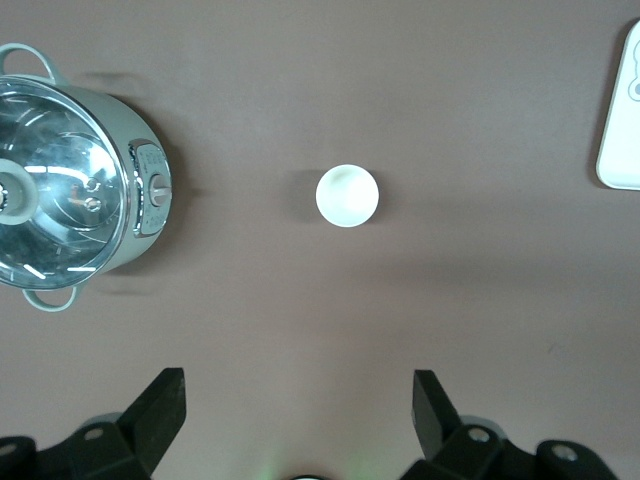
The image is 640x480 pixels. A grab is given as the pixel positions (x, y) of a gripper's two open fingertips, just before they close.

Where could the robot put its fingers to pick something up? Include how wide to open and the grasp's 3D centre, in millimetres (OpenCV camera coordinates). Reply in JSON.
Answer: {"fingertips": [[314, 182], [380, 189]], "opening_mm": 89, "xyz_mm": [32, -78, 516]}

